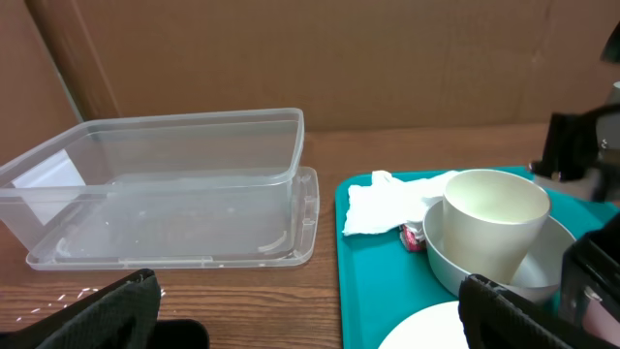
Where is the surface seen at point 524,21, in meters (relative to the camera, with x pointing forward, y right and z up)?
(0.498, 0.340, 0.246)

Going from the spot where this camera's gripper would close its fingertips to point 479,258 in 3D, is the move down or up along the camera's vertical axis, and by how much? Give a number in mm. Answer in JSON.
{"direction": "down", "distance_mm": 31}

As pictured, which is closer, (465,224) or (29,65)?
(465,224)

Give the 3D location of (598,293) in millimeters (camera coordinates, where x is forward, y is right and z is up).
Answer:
(153, 140, -58)

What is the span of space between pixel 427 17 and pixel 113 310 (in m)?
0.568

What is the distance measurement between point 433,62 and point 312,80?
0.701ft

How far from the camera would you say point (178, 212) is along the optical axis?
30.0cm

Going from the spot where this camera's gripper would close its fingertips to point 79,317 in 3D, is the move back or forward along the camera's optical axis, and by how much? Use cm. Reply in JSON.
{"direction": "back", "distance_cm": 3.1}

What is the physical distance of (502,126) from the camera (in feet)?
1.883

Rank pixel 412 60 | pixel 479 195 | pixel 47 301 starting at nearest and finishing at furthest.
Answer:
pixel 479 195 < pixel 47 301 < pixel 412 60

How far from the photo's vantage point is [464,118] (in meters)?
0.593

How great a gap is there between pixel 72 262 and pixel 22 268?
0.063 metres

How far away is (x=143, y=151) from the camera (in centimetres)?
45.9

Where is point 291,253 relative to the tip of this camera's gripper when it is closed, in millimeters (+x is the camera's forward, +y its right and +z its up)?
(235, -21, -48)

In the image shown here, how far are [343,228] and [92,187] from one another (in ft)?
0.815

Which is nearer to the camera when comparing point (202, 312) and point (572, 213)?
point (202, 312)

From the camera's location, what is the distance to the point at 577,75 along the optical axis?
536mm

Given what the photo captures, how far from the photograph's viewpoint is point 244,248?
328 millimetres

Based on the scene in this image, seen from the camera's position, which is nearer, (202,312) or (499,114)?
(202,312)

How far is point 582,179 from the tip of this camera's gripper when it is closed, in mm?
183

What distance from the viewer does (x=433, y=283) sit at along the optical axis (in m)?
0.287

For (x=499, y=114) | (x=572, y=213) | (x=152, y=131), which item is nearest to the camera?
(x=572, y=213)

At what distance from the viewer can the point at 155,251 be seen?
33.2 cm

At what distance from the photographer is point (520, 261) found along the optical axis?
0.823 feet

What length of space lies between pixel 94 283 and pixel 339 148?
38.5cm

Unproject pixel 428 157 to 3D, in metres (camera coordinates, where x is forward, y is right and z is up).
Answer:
(0.493, 0.183, 0.028)

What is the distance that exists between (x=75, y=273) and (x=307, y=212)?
26.1 centimetres
